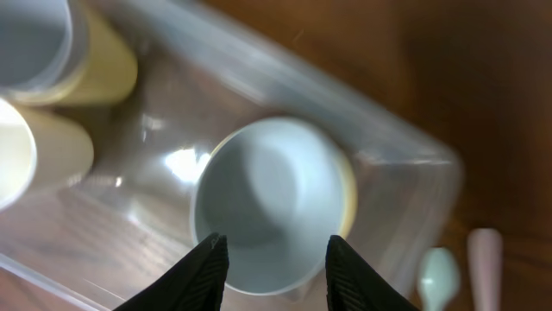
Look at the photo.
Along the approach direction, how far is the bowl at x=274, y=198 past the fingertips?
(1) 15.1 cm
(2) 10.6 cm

1

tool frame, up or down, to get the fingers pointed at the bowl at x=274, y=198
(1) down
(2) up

1

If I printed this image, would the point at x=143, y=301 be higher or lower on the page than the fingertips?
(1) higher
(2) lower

2

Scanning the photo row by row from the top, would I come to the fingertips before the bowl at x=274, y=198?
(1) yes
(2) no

2

